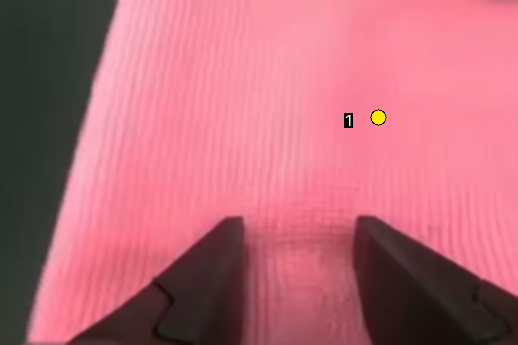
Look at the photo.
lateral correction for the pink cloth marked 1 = right
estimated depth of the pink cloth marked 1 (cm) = 12.5
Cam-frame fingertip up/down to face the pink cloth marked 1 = up
